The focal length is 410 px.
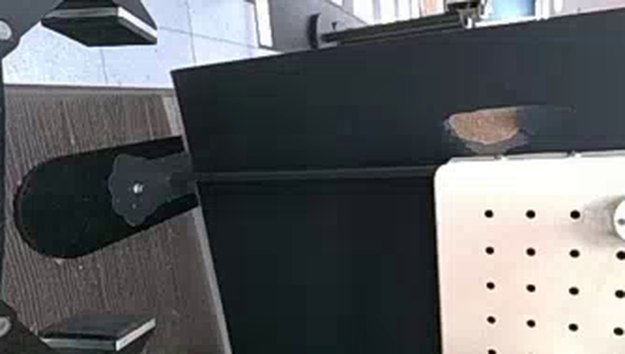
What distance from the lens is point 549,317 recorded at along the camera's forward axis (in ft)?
0.946

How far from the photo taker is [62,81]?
112.7 cm

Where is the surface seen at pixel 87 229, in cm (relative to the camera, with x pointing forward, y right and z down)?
(33.8, -18.0, 4.2)

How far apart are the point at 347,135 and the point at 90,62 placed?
43.68 inches

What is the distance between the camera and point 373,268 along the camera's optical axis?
15.16 inches

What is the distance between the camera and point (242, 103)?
0.397 m

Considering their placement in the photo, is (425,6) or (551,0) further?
(425,6)

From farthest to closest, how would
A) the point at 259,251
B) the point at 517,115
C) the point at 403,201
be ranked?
1. the point at 259,251
2. the point at 403,201
3. the point at 517,115

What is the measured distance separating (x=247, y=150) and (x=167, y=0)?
130.1cm

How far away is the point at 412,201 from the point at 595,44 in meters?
0.180

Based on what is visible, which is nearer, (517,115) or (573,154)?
(573,154)

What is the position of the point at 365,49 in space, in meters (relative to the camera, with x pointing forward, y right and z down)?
(0.334, 0.045, -0.106)

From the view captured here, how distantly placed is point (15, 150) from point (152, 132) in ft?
0.418

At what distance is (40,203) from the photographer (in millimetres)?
308

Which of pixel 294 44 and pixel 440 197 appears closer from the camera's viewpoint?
pixel 440 197

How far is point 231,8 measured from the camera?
1.809 metres

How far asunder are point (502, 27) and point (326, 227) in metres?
0.231

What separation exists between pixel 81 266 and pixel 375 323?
0.265m

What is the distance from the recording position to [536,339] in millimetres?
296

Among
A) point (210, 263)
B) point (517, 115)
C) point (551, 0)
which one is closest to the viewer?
point (517, 115)

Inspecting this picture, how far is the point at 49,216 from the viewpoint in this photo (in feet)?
1.029

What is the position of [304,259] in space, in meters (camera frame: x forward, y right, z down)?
(0.417, -0.008, 0.084)

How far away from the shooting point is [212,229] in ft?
1.513
